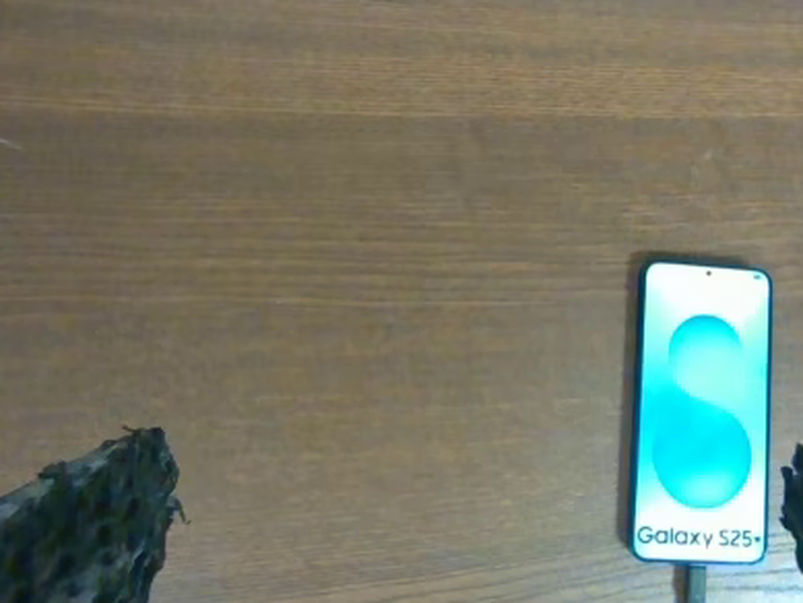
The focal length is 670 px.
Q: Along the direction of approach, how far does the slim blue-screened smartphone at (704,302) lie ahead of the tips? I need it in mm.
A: 248
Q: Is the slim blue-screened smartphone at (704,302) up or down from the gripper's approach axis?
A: down
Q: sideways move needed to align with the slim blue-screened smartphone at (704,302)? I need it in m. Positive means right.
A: 0.118
